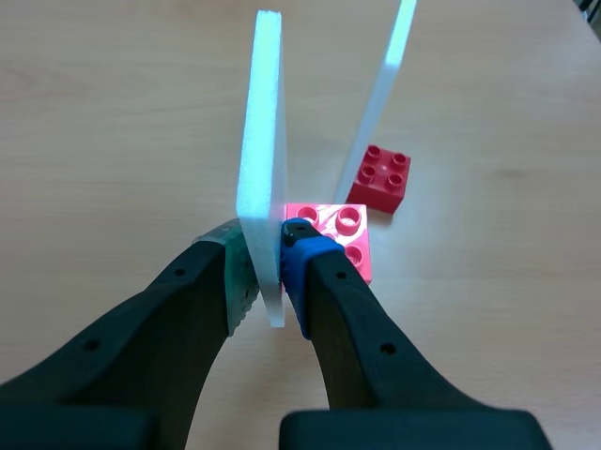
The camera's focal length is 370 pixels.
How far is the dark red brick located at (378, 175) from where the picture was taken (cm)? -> 21.9 centimetres
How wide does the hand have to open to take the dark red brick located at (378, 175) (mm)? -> 29 millimetres
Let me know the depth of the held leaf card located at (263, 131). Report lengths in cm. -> 7.7 centimetres
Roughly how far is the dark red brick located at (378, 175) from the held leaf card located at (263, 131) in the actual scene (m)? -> 0.152 metres
